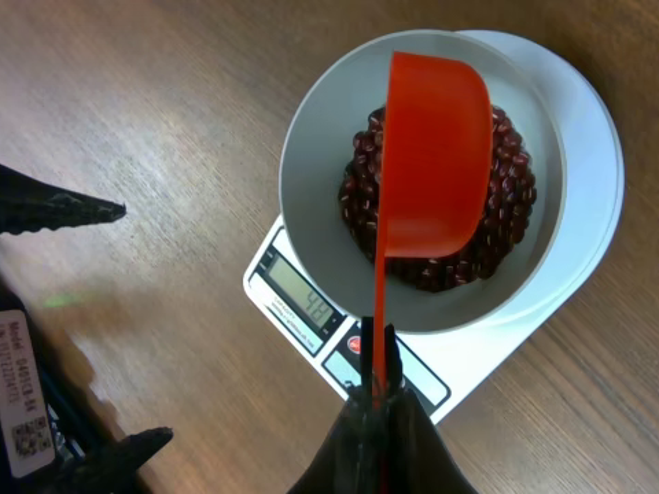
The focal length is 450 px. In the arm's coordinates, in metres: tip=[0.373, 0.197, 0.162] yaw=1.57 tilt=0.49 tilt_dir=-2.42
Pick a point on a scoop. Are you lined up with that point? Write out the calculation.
Scoop: pixel (435, 137)
Going straight down, the gripper lands at: (464, 321)
Error right in the image ≈ 0.010 m, ignoring height (the point only appears left of the landing spot because of the viewpoint)
Error up in the image ≈ 0.057 m
Image right, in the arm's axes = (cos(yaw), sin(yaw)) = (cos(1.57), sin(1.57)) = (0.001, 1.000)
Image up, in the arm's axes = (-sin(yaw), cos(yaw)) = (-1.000, 0.001)
Move = error right * image right + error up * image up = 0.010 * (0.001, 1.000) + 0.057 * (-1.000, 0.001) = (-0.057, 0.010) m
Goal = tip + move = (0.373, 0.197) + (-0.057, 0.010) = (0.316, 0.207) m
Length of the move = sqrt((-0.057)^2 + 0.010^2) = 0.058 m
Lined up (within 0.02 m)? 0.058 >= 0.02, so no
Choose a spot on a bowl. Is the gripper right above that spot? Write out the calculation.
Bowl: pixel (309, 153)
Going straight down, the gripper lands at: (464, 321)
Error right in the image ≈ -0.075 m
Error up in the image ≈ 0.071 m
Image right, in the arm's axes = (cos(yaw), sin(yaw)) = (cos(1.57), sin(1.57)) = (0.001, 1.000)
Image up, in the arm's axes = (-sin(yaw), cos(yaw)) = (-1.000, 0.001)
Move = error right * image right + error up * image up = -0.075 * (0.001, 1.000) + 0.071 * (-1.000, 0.001) = (-0.071, -0.075) m
Goal = tip + move = (0.373, 0.197) + (-0.071, -0.075) = (0.302, 0.122) m
Length of the move = sqrt((-0.071)^2 + (-0.075)^2) = 0.103 m
Lined up (within 0.02 m)? 0.103 >= 0.02, so no
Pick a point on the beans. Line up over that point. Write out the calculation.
Beans: pixel (511, 206)
Going straight down, the gripper lands at: (464, 321)
Error right in the image ≈ 0.015 m
Error up in the image ≈ 0.046 m
Image right, in the arm's axes = (cos(yaw), sin(yaw)) = (cos(1.57), sin(1.57)) = (0.001, 1.000)
Image up, in the arm's axes = (-sin(yaw), cos(yaw)) = (-1.000, 0.001)
Move = error right * image right + error up * image up = 0.015 * (0.001, 1.000) + 0.046 * (-1.000, 0.001) = (-0.046, 0.015) m
Goal = tip + move = (0.373, 0.197) + (-0.046, 0.015) = (0.327, 0.212) m
Length of the move = sqrt((-0.046)^2 + 0.015^2) = 0.048 m
Lined up before moving (within 0.02 m)? 0.048 >= 0.02, so no
